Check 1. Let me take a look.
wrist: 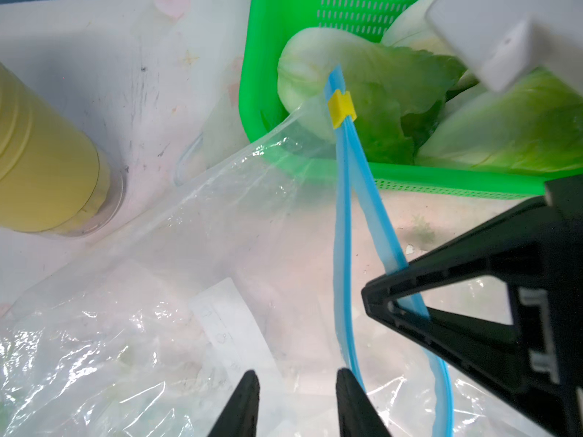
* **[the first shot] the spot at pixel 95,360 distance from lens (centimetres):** 24.7
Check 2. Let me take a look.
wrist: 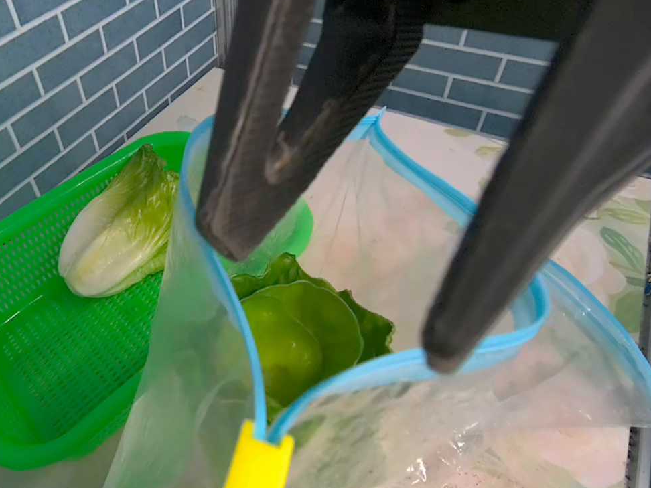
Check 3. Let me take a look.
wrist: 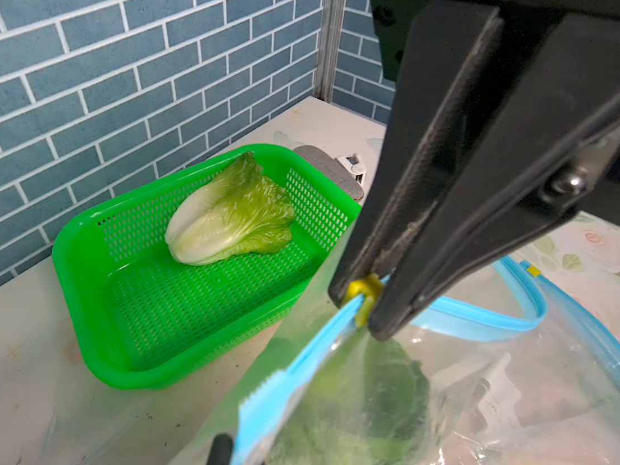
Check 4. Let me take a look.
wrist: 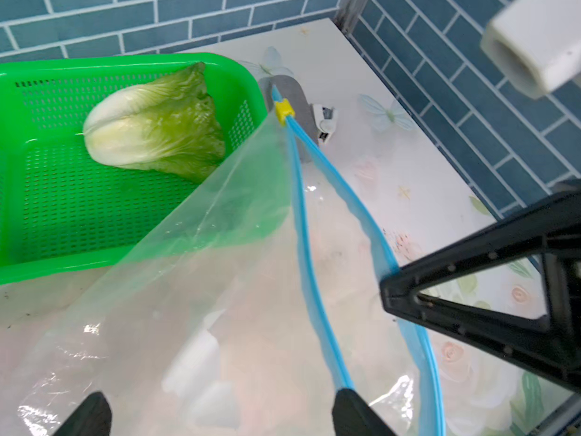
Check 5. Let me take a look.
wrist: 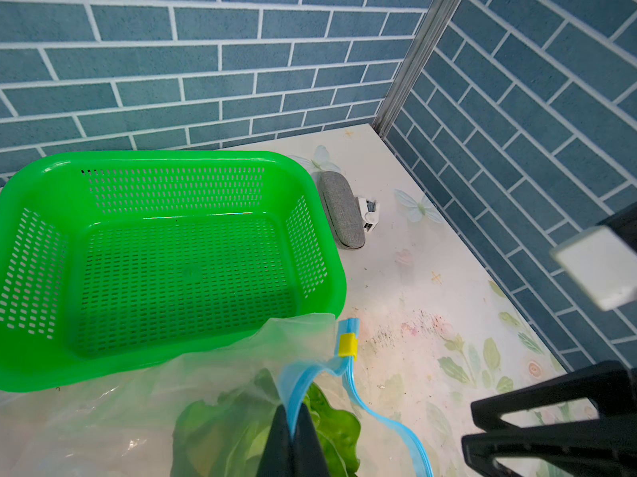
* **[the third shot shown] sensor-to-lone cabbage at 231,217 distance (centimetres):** 50.2
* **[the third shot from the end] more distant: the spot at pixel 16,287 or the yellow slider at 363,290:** spot at pixel 16,287
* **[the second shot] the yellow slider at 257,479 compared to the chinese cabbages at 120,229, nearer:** yellow slider
